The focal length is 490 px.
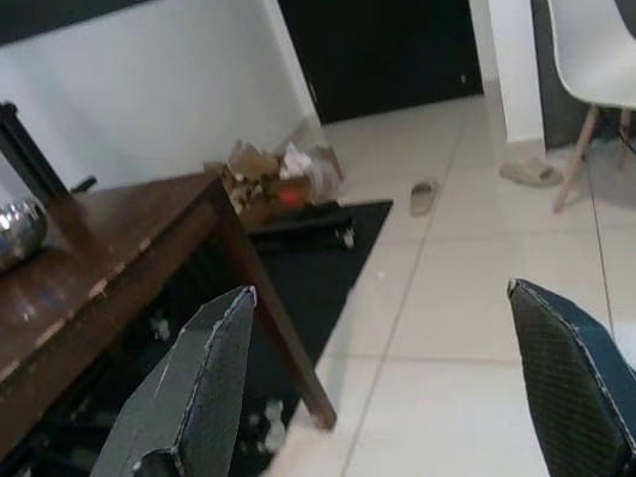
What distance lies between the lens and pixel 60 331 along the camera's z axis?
0.541 meters

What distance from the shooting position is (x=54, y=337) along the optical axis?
53.6cm

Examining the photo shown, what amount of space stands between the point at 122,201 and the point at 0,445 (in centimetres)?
44.8

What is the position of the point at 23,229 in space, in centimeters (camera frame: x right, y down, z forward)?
(-44.7, -1.4, 76.0)

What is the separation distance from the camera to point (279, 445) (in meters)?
1.081

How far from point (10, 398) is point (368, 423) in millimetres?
741

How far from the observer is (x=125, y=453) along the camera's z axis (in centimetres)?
6.8

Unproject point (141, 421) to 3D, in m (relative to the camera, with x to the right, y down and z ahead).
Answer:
(-0.026, 0.027, 0.072)

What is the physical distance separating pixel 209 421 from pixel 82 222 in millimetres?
836

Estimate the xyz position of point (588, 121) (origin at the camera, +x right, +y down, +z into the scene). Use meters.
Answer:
(0.744, -0.321, 1.293)

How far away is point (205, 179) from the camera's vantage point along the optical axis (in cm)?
80.5

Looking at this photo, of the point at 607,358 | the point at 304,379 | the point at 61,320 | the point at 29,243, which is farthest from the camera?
the point at 304,379

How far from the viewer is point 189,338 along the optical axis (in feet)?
0.285

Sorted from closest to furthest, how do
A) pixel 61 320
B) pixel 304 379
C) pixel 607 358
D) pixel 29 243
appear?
pixel 607 358, pixel 61 320, pixel 29 243, pixel 304 379

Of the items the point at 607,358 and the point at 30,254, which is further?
the point at 30,254

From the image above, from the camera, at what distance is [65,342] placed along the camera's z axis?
547 mm

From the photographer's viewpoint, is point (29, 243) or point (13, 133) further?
point (13, 133)

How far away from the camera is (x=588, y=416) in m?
0.074

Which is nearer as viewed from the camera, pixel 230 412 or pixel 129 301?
pixel 230 412

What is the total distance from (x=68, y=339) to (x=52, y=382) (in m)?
0.047

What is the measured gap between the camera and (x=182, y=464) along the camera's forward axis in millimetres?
69

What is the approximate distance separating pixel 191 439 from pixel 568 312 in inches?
2.65

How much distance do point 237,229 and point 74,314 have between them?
12.60 inches
